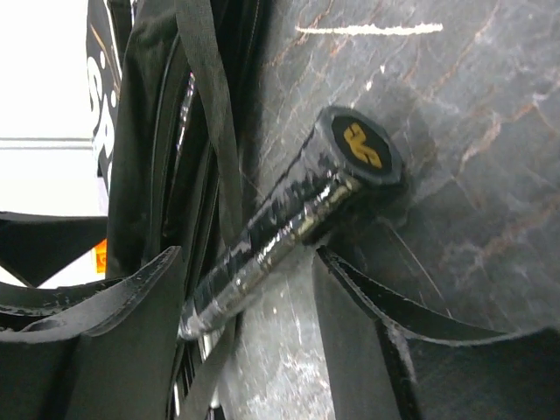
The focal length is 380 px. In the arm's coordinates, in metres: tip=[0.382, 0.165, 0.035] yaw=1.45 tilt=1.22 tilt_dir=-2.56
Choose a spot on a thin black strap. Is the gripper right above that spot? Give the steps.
Thin black strap: pixel (196, 28)
Where the gripper would land: (248, 253)
Error right in the image ~ -0.038 m
Error up in the image ~ 0.098 m
Image right, in the arm's axes = (cos(yaw), sin(yaw)) = (cos(1.45), sin(1.45)) = (0.121, 0.993)
Image up, in the arm's axes = (-sin(yaw), cos(yaw)) = (-0.993, 0.121)
Move = error right * image right + error up * image up = -0.038 * (0.121, 0.993) + 0.098 * (-0.993, 0.121) = (-0.102, -0.026) m
New position = tip + move = (0.382, 0.165) + (-0.102, -0.026) = (0.280, 0.139) m
Length of the move = sqrt((-0.102)**2 + (-0.026)**2) = 0.105 m
Lined up (within 0.02 m)? 0.105 >= 0.02, so no
